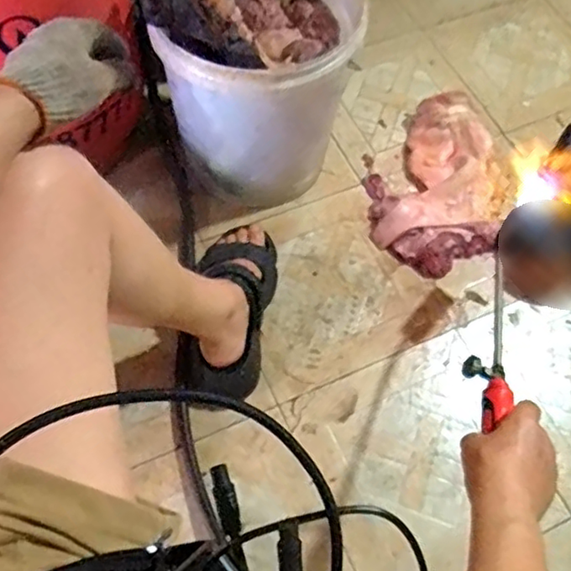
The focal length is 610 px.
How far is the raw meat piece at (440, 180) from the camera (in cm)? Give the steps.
Opposite edges: (438, 94), (438, 279)
Real span ≈ 32.7 cm
Apparent span = 279 - 94 = 185 px
Depth = focal length × real span / apparent span = 610 × 32.7 / 185 = 107.8 cm
